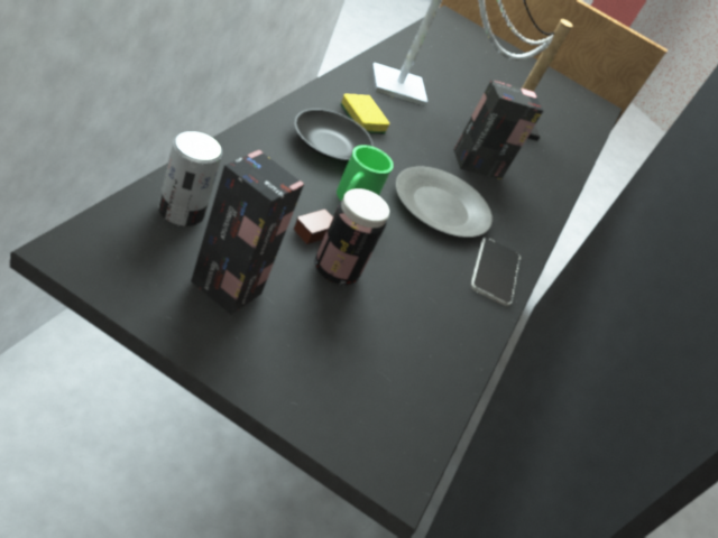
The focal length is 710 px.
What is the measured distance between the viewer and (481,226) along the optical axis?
1.263m

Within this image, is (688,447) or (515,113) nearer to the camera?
(688,447)

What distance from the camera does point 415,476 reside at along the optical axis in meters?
0.852

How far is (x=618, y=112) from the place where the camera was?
194.2cm

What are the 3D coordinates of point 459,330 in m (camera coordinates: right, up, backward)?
(0.151, -0.092, -1.068)

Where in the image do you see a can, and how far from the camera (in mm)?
(190, 178), 954 mm

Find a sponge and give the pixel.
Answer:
[365,113]

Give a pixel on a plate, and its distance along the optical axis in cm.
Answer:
(443, 201), 129.9 cm

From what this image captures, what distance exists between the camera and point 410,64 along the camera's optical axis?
1521mm

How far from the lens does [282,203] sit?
0.833 meters

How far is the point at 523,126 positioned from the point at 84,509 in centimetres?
114.7

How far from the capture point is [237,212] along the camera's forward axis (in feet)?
2.764

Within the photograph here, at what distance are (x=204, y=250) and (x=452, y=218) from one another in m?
0.520

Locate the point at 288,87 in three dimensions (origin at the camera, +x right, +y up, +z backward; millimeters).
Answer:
(-216, 560, -2204)

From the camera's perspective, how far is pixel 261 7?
174.9cm

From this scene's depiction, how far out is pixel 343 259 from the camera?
39.55 inches

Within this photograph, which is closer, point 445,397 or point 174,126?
point 445,397

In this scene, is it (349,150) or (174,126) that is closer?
(349,150)

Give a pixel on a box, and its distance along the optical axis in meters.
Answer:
(245, 230), 0.848 meters

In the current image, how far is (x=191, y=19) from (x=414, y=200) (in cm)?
64.9

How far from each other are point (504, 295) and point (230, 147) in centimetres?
51.4
